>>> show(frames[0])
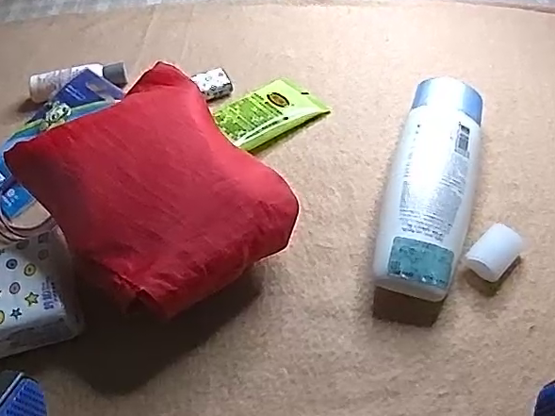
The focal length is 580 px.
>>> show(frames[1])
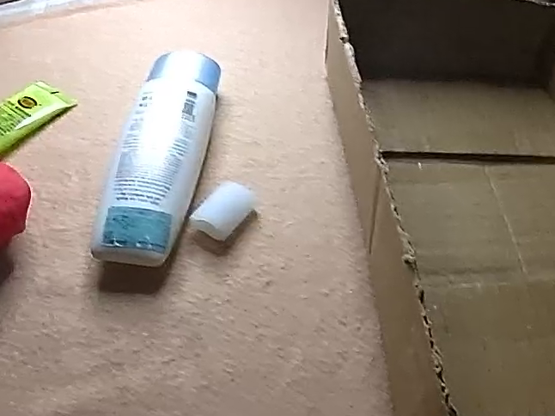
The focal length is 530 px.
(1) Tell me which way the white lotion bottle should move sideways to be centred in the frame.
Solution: right
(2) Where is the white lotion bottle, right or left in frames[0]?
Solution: right
